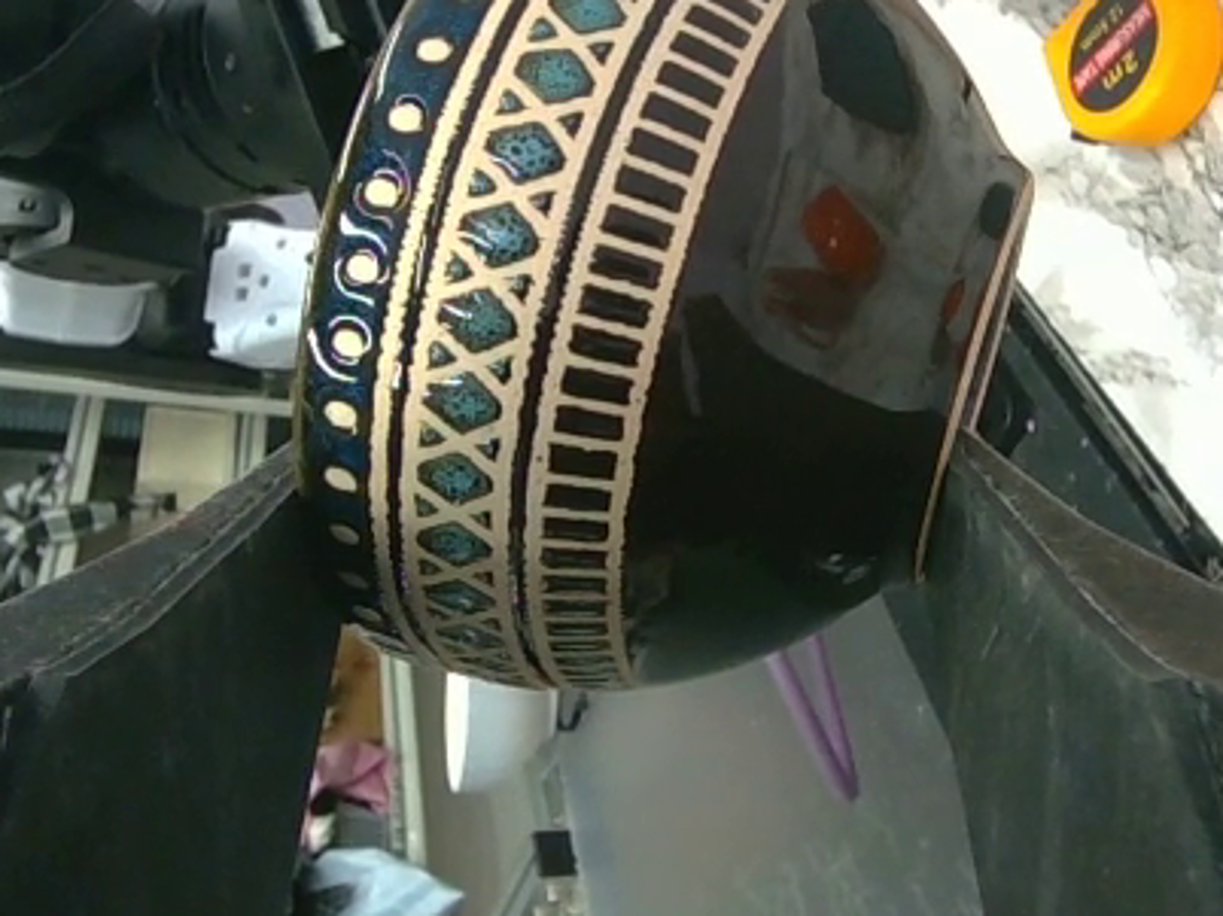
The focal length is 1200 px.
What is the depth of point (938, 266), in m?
0.13
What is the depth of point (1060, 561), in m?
0.10
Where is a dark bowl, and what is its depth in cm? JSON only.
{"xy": [676, 208], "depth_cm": 11.0}
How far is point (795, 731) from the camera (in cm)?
54.0
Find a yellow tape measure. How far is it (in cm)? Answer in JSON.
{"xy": [1139, 56], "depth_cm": 36.6}
